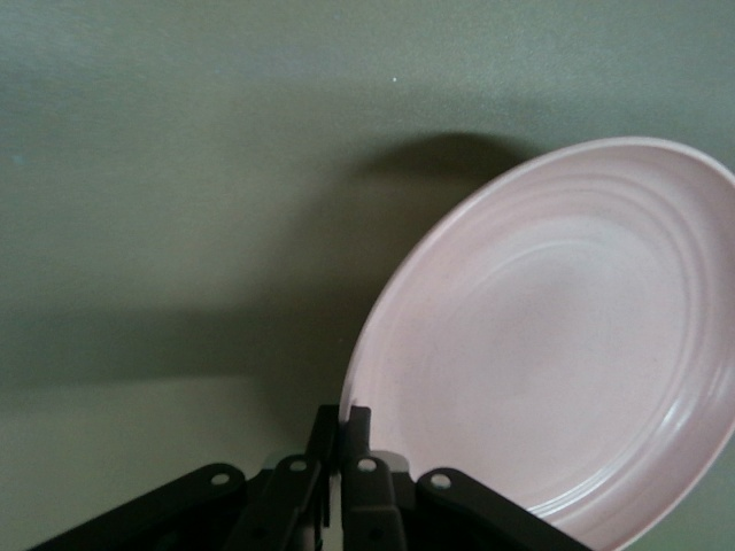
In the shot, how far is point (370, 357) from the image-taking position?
6.22 inches

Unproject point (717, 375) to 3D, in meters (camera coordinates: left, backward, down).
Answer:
(-0.158, -0.201, 0.044)

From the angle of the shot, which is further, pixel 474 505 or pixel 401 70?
pixel 401 70

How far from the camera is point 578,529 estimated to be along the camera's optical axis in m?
0.209

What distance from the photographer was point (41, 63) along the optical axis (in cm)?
14.9

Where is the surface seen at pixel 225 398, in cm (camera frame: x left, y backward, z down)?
(7.0, -21.3, 5.7)

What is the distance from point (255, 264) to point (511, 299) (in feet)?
0.351

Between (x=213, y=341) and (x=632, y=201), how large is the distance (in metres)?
0.179

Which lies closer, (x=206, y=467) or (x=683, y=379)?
(x=206, y=467)

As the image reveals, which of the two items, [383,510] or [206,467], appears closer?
[383,510]

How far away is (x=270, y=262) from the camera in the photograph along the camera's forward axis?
0.630ft

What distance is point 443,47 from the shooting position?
17.4cm

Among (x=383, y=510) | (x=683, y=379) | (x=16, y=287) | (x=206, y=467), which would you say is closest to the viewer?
(x=383, y=510)

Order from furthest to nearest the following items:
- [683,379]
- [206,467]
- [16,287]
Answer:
1. [683,379]
2. [16,287]
3. [206,467]

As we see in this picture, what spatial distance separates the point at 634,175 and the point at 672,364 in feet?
0.334

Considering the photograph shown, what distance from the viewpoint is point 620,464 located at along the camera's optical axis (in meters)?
0.212

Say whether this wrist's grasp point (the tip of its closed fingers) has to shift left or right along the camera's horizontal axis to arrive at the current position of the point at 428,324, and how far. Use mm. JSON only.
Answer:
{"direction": "right", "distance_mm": 32}

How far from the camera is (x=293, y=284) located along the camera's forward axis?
7.78 inches

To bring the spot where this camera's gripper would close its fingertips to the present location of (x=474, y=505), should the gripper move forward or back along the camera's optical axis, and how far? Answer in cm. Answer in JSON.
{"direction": "back", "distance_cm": 6.4}

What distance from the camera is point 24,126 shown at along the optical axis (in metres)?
0.155

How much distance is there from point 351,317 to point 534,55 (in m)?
0.137

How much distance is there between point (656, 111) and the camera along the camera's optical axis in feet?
0.668

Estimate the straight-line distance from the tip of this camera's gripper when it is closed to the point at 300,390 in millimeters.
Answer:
60

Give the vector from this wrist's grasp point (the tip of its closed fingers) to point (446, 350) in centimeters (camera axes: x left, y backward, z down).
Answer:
(-4.0, -1.0, -3.5)

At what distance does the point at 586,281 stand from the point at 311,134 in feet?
0.409

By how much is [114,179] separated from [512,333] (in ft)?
0.547

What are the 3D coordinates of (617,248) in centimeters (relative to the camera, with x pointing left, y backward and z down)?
(-9.6, -17.3, -1.2)
